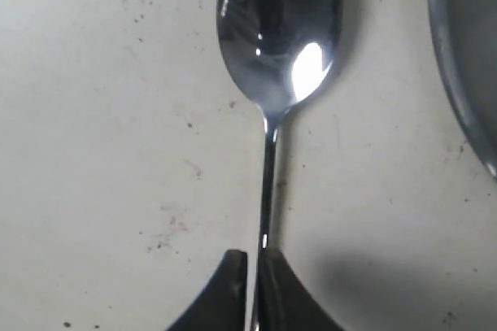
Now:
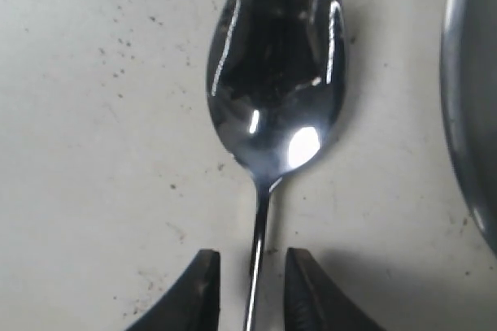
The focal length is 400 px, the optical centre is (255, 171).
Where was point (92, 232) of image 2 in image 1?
[117, 170]
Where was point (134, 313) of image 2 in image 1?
[158, 247]
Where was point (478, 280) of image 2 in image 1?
[476, 207]
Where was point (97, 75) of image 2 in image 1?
[119, 21]
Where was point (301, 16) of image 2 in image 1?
out of view
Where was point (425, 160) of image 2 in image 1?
[422, 90]
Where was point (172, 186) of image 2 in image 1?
[189, 124]
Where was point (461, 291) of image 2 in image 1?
[460, 218]
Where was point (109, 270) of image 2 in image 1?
[133, 206]
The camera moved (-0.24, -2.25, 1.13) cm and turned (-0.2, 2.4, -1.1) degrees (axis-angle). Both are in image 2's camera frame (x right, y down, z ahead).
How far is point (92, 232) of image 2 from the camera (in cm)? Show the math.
Same point in image 1: (117, 170)
Lens distortion: small
Without the rotation = (117, 170) rotated by (0.2, -2.4, 1.1) degrees = (98, 166)
Parallax in y = 166 - 232 = -66 px
Pixels from centre = 166 - 171 = -5 px
Depth = (focal length * move down - pixels from centre * move ahead) / parallax = (400 * (-2.25) - (-5) * 1.13) / (-66) = (-900 - (-5.65)) / (-66) = -894.35 / (-66) = 13.6 cm
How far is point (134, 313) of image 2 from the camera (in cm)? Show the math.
Same point in image 1: (158, 247)
Lens distortion: small
Without the rotation = (158, 247) rotated by (0.2, -2.4, 1.1) degrees = (139, 244)
Parallax in y = 244 - 313 = -69 px
Pixels from centre = 244 - 171 = 73 px
Depth = (focal length * move down - pixels from centre * move ahead) / parallax = (400 * (-2.25) - 73 * 1.13) / (-69) = (-900 - 82.49) / (-69) = -982.49 / (-69) = 14.2 cm
